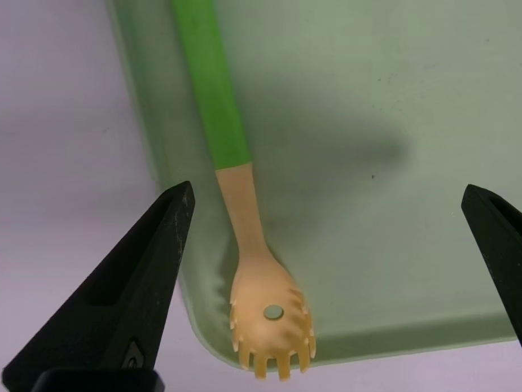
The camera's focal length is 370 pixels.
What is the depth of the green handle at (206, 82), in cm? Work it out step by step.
True size ≈ 1.4 cm
Edges: (192, 86), (229, 77)
Apparent size = √((229 − 192)² + (86 − 77)²) = 38 px
Distance = focal length × true size / apparent size = 370 × 1.4 / 38 = 13.6 cm
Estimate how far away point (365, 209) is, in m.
0.164
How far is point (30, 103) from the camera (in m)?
0.146
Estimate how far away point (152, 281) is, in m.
0.086
